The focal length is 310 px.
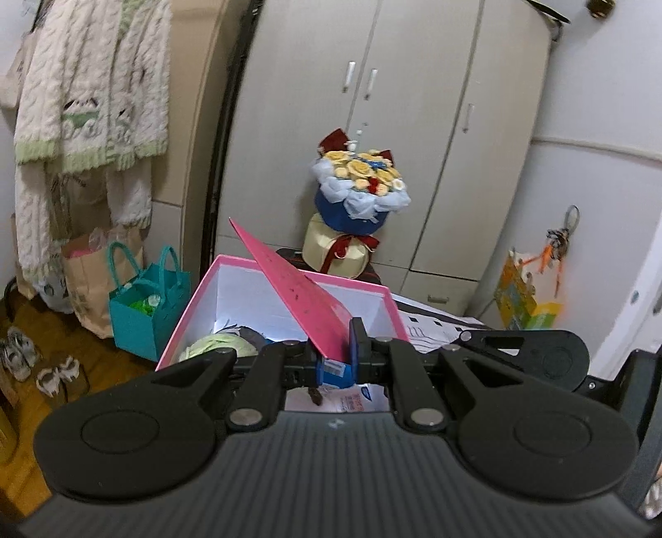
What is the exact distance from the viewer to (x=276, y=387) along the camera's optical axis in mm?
74

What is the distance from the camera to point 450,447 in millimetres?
50

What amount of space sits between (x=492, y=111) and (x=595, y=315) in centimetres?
75.5

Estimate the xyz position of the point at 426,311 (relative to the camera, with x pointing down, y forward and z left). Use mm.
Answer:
(111, 598, -186)

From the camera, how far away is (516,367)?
0.145 m

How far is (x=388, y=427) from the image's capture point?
0.186 ft

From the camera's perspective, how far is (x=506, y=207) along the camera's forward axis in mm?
1063

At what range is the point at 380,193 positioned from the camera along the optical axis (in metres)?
0.730

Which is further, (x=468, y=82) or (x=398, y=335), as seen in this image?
(x=468, y=82)

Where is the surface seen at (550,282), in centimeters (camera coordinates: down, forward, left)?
(7.7, 74.8, -63.5)

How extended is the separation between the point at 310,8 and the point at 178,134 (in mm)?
623

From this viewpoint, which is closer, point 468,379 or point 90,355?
point 468,379

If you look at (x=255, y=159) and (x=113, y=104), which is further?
(x=255, y=159)

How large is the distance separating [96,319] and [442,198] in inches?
50.14

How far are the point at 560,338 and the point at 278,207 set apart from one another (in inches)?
36.37

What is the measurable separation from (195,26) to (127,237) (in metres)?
0.784

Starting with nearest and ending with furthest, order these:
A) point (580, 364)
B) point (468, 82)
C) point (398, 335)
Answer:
point (580, 364), point (398, 335), point (468, 82)

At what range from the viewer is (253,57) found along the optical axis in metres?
0.774

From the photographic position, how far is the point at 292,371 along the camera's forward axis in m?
0.097

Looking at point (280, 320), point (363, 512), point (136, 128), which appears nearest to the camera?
point (363, 512)

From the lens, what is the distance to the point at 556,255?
2.493 ft

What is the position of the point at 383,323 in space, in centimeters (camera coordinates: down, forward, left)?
(7.6, 34.4, -5.6)

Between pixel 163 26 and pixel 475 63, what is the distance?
1.040 m
